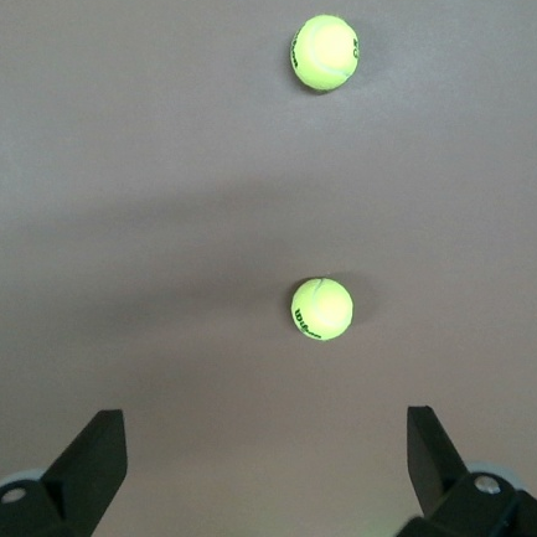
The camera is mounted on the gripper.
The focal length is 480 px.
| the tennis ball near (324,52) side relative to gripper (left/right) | Right. |
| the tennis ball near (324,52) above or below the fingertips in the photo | Above. |
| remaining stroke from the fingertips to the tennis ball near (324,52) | 31 centimetres. |
